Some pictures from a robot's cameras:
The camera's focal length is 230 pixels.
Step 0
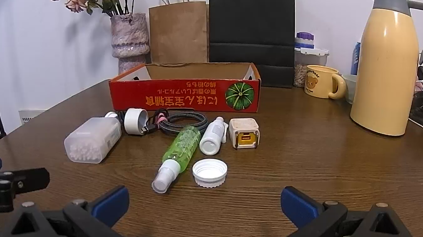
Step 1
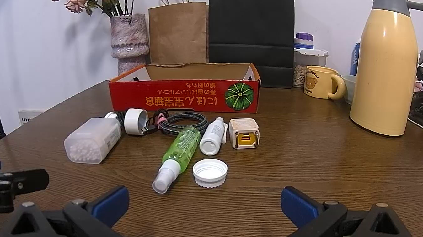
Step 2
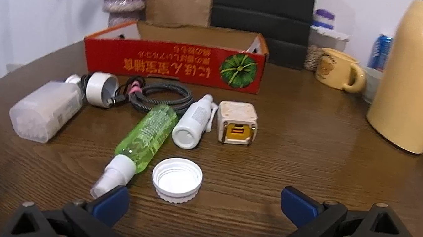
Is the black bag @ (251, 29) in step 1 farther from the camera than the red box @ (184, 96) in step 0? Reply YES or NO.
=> YES
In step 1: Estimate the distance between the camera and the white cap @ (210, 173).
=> about 27.1 centimeters
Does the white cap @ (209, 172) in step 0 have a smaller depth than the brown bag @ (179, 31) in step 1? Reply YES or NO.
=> YES
